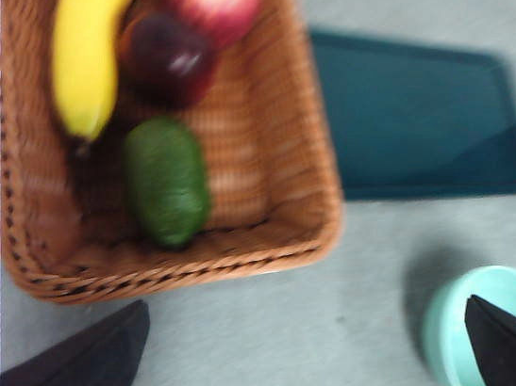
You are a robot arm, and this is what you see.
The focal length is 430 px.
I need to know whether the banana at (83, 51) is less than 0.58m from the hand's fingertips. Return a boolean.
true
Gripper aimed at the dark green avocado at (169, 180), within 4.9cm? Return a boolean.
false
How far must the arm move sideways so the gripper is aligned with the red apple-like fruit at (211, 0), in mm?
Should be 65mm to the left.
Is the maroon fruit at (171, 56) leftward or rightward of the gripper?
It's left for the maroon fruit at (171, 56).
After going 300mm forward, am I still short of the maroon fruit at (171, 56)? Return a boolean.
false
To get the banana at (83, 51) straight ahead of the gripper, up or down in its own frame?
The gripper should go up.
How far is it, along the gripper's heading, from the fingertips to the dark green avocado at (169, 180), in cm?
15cm ahead.
